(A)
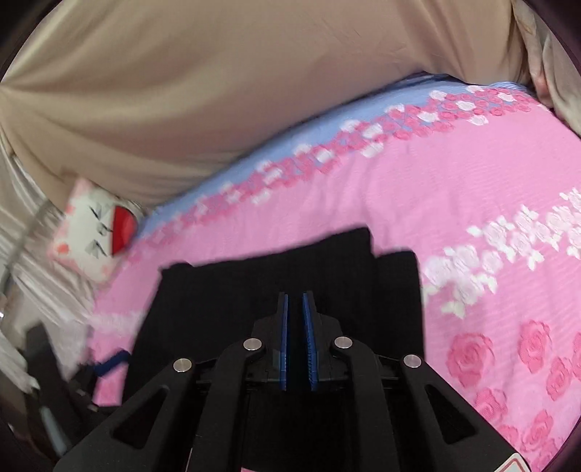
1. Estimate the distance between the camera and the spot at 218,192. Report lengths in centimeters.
49.8
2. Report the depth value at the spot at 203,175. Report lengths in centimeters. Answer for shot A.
56.2
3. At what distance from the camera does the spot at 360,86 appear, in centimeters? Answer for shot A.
34.4
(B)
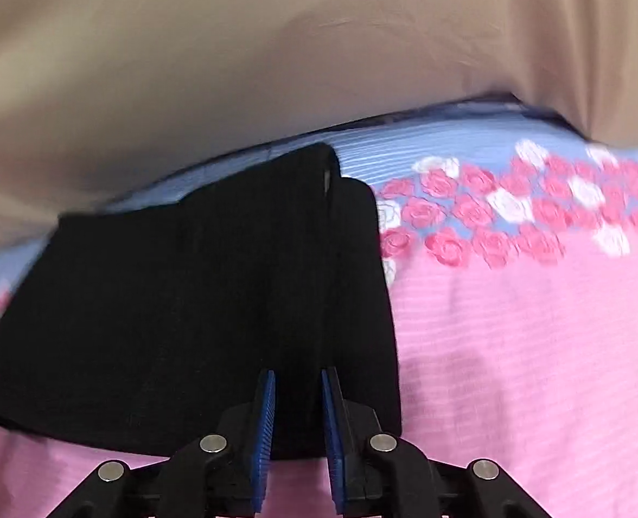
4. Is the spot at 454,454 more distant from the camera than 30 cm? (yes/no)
No.
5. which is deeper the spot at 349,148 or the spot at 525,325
spot at 349,148
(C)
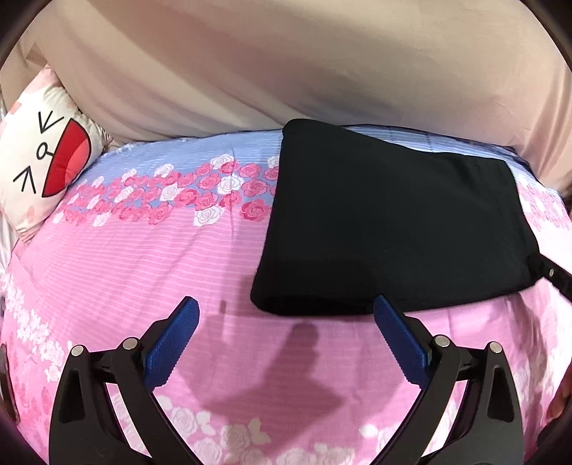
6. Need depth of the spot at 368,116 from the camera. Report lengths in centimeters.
28.9
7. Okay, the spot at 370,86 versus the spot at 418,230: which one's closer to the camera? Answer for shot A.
spot at 418,230
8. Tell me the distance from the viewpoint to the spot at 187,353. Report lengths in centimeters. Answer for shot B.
14.8
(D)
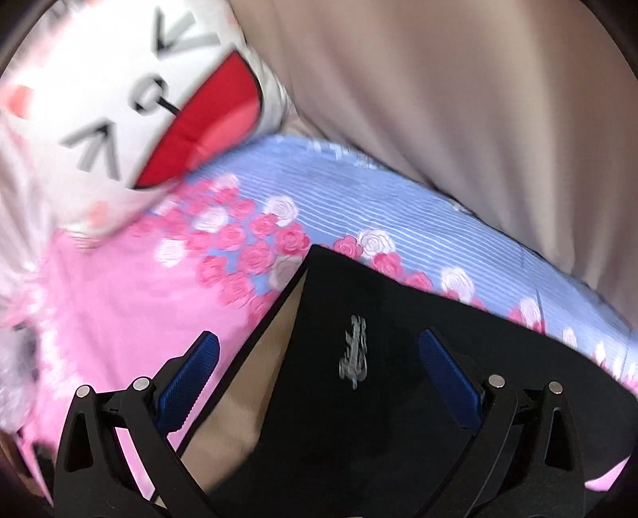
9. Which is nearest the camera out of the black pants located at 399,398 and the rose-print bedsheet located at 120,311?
black pants
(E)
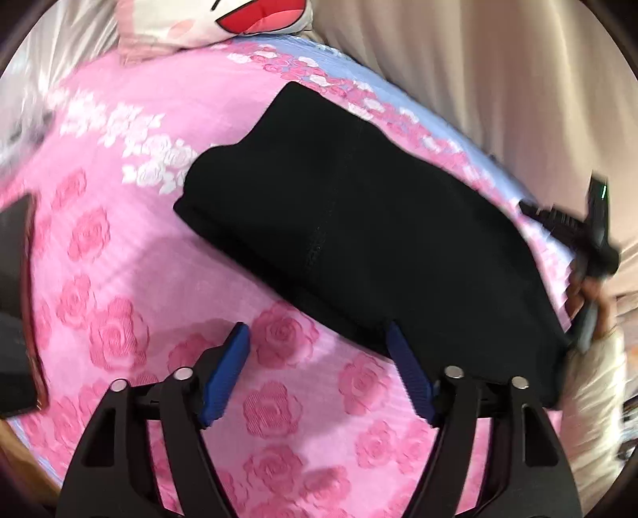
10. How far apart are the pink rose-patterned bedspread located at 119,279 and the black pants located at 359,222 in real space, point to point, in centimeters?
13.5
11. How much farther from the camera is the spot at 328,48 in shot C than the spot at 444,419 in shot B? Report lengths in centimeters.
5.5
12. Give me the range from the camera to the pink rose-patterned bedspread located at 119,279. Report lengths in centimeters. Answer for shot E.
9.3
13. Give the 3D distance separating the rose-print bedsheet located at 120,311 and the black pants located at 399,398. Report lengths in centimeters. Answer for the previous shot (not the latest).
23.5
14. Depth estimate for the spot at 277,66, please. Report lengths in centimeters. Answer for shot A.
28.6
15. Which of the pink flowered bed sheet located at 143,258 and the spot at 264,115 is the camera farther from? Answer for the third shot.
spot at 264,115
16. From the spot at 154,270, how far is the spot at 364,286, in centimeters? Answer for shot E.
10.9
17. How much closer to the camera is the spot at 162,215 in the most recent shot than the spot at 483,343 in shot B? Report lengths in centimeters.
3.5
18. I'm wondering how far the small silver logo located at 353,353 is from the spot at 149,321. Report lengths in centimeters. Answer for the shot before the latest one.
16.0
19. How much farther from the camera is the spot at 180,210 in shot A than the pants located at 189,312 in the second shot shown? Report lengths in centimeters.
41.7
